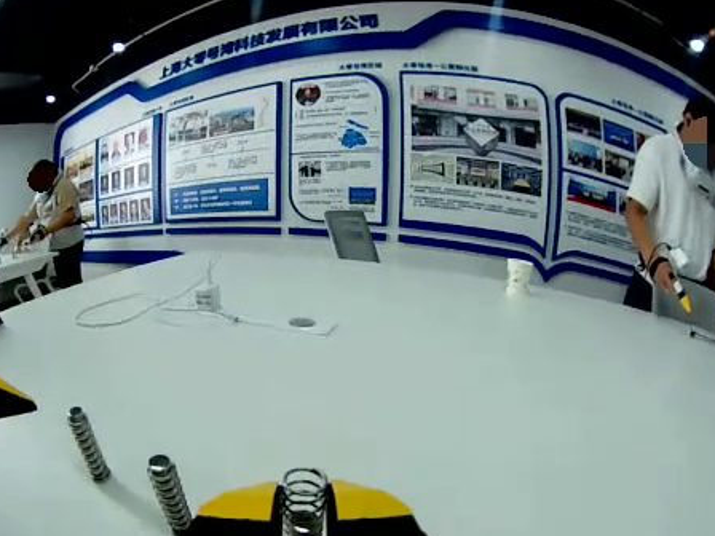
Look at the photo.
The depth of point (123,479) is 15cm.
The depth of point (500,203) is 196cm.
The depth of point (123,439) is 19cm.
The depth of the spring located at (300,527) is 10cm.
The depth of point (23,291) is 134cm.
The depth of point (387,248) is 221cm.
